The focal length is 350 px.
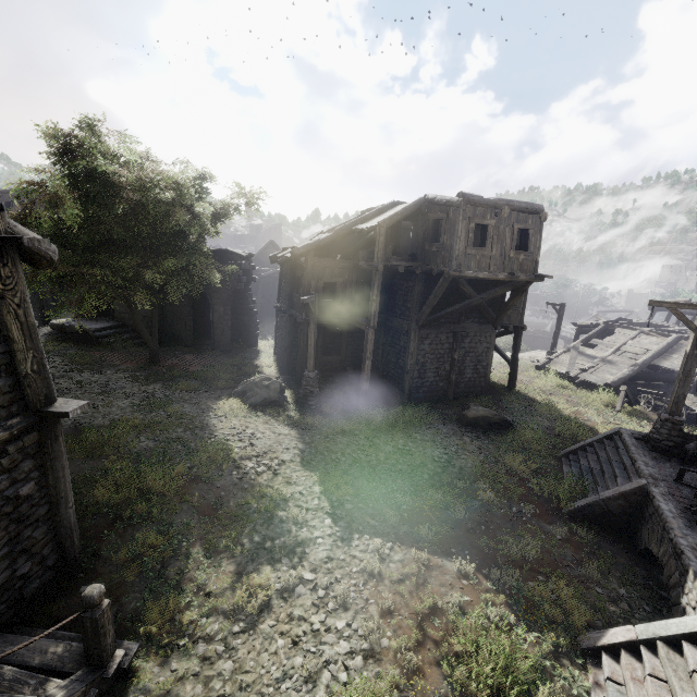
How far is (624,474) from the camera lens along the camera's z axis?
1042 centimetres

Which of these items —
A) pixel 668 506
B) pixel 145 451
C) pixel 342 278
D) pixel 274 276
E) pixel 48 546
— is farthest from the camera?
pixel 274 276

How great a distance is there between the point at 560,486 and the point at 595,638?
5.15 meters

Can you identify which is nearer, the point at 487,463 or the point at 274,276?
the point at 487,463

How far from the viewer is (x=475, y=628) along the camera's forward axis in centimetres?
642

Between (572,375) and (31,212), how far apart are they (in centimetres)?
2948

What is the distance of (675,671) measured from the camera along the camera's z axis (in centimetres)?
543

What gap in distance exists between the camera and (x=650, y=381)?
21281 millimetres

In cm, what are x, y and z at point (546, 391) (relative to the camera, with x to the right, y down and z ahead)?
(1175, 256, 2072)

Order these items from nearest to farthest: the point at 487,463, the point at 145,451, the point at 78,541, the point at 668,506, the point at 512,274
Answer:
the point at 78,541
the point at 668,506
the point at 145,451
the point at 487,463
the point at 512,274

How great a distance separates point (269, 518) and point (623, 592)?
8379mm

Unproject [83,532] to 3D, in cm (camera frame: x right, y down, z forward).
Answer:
(-597, 413, 784)

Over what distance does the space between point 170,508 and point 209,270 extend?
11494mm

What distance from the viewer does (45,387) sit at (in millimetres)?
6145

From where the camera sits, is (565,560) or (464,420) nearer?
(565,560)

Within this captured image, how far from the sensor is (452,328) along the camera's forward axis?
17.5 meters

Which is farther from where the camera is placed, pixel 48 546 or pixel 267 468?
pixel 267 468

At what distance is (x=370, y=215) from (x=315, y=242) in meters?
3.18

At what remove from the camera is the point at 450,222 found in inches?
561

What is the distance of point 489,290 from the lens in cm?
1628

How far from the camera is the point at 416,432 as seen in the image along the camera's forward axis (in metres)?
14.5

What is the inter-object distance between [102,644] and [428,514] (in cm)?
753

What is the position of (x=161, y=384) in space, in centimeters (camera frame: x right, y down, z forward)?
(-857, 167, 1600)
